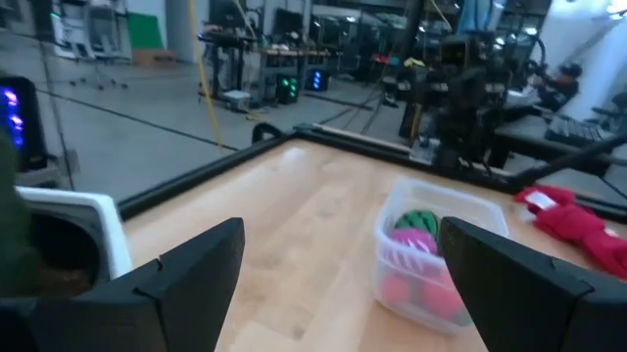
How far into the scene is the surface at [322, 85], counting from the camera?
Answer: 438.5 cm
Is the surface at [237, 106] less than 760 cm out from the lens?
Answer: yes
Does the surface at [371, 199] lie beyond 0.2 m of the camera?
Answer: yes
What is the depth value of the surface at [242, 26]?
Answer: 380.0 cm
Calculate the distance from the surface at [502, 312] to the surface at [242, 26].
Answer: 426.7 cm
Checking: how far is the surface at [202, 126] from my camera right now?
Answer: 315.1 cm
